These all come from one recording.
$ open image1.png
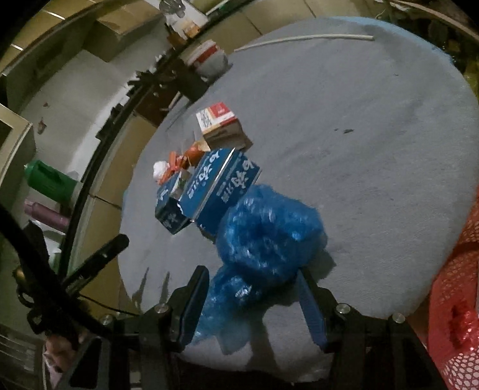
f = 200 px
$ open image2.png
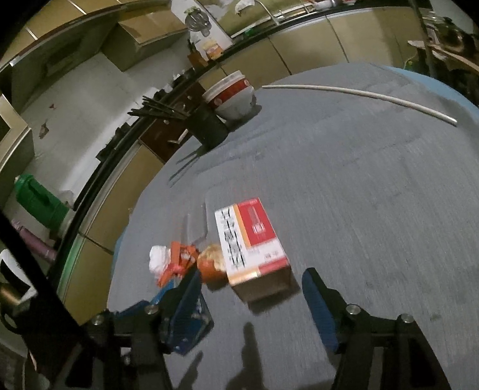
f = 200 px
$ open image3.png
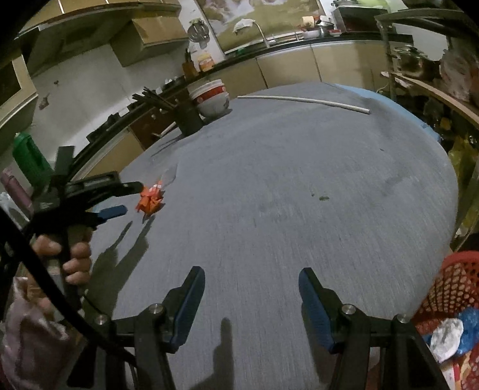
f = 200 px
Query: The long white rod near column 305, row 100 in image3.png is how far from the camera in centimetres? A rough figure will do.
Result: 43
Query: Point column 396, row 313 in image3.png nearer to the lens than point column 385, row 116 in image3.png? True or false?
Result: true
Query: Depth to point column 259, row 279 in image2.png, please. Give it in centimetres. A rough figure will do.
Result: 14
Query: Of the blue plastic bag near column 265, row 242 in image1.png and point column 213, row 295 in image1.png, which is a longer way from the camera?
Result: point column 213, row 295 in image1.png
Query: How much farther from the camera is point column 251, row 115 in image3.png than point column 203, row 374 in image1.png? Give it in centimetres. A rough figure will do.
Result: 34
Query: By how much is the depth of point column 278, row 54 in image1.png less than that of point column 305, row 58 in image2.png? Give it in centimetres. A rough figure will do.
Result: 70
